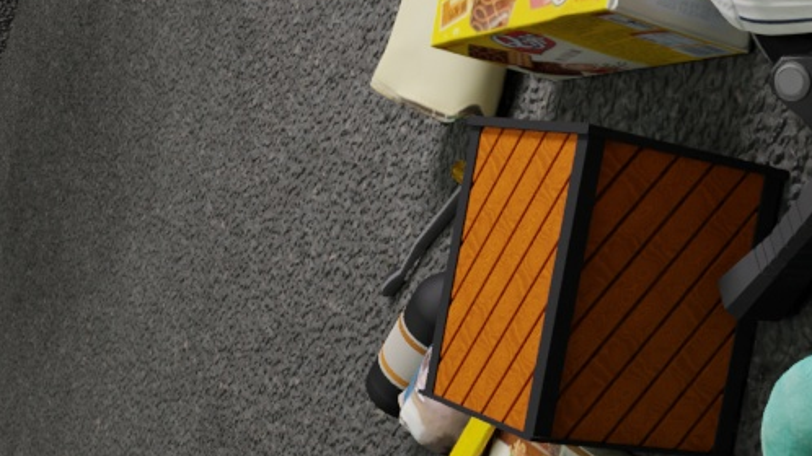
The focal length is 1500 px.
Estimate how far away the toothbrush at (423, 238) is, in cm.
122.6
